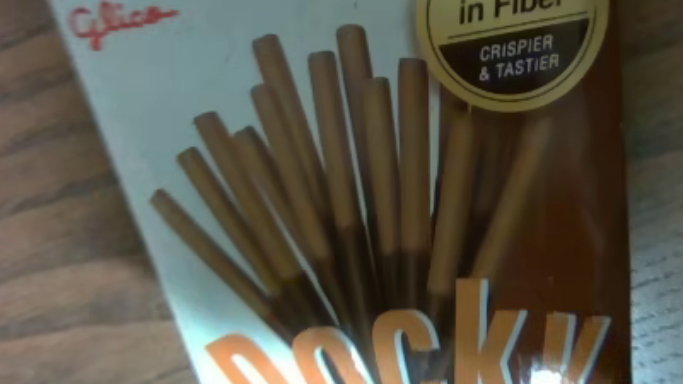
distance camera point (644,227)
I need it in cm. 10.2 cm
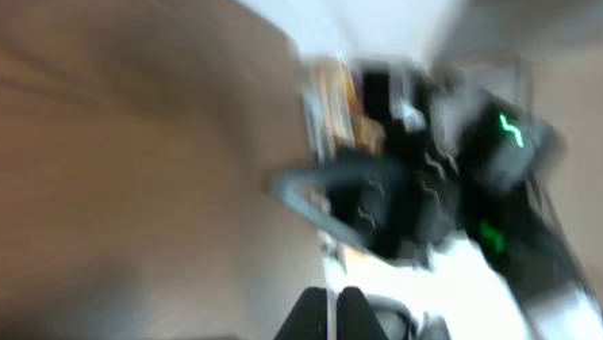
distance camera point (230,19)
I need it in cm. 63.1 cm
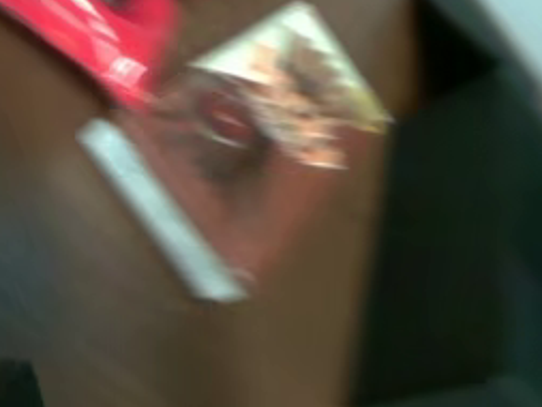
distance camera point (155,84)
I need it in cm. 28.9 cm
